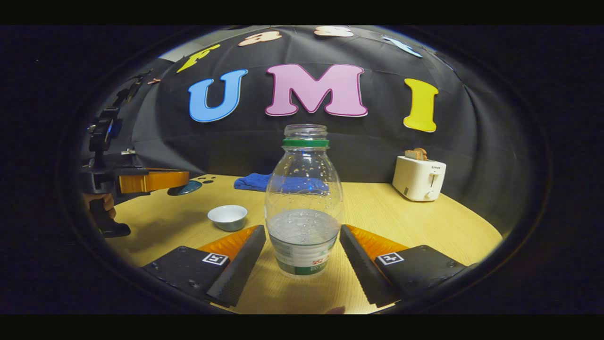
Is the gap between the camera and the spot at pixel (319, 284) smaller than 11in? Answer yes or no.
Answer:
yes
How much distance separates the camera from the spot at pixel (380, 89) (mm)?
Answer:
~489mm
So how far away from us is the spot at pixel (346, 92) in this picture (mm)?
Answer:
~521mm
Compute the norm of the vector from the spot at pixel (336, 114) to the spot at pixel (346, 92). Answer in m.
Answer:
~0.126m
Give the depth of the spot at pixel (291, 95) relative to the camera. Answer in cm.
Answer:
~55.8cm
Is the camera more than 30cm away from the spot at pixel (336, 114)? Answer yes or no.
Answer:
yes
